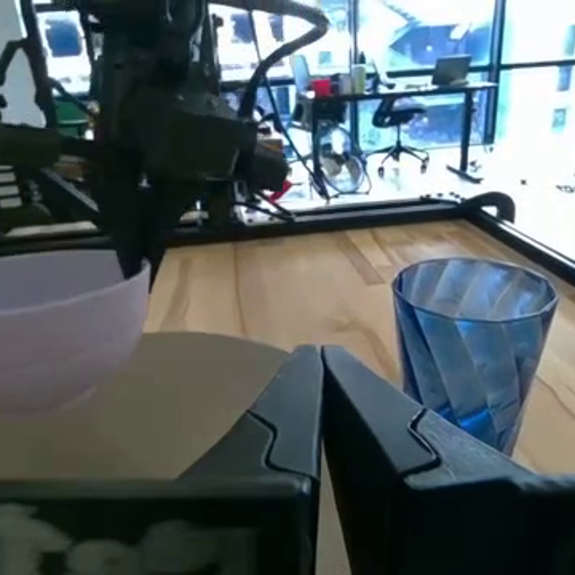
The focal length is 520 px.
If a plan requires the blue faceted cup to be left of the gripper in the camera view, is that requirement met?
No

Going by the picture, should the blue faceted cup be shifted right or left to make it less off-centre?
Left

